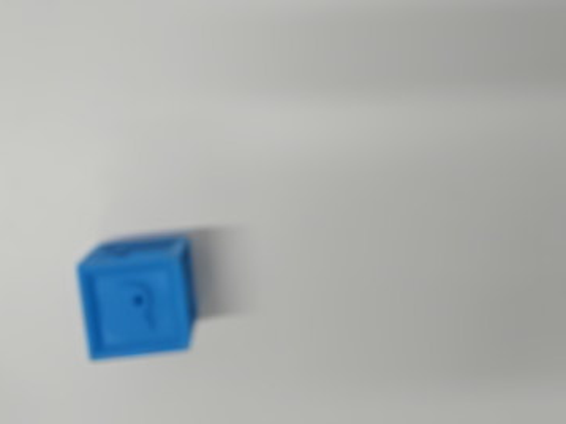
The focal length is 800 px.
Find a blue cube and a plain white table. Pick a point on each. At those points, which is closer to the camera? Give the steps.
Blue cube: pixel (136, 298), depth ≈ 42.3 cm
Plain white table: pixel (457, 151), depth ≈ 46.6 cm
Compare the depths: 42.3 < 46.6
Closer: blue cube
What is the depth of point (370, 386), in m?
0.487
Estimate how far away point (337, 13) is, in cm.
44.9
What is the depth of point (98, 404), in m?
0.480
